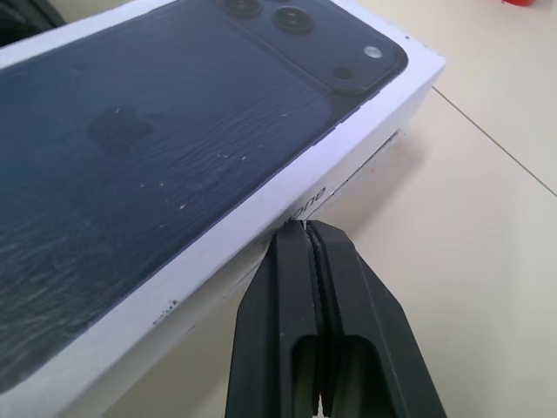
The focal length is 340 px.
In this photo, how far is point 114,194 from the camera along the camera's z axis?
81 millimetres

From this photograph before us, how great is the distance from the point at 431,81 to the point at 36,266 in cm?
13.6

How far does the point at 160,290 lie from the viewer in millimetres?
72

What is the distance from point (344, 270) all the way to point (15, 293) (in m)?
0.07

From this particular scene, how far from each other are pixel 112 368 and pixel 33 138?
0.197ft

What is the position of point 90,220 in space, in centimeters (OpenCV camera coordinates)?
(-4.2, 0.3, 7.7)

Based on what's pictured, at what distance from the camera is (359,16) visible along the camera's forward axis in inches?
5.16

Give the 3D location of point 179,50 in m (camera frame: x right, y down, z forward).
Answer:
(-0.030, -0.051, 0.110)

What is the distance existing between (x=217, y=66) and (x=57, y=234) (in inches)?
2.65

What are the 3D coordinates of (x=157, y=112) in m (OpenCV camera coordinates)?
(-0.033, -0.027, 0.096)

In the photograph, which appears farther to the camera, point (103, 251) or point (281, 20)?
point (281, 20)

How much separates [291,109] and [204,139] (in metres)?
0.03

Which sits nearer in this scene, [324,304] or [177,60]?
[324,304]

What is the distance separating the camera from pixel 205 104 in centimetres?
9.9

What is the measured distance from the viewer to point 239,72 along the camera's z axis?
0.353 ft

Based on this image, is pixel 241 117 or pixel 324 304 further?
pixel 241 117

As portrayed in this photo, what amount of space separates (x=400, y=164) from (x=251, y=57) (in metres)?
0.11

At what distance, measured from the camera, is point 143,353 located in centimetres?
7.9

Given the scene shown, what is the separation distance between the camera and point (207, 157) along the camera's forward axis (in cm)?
9.0

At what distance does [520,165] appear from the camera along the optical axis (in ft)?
0.70

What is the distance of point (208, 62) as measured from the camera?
4.27 inches
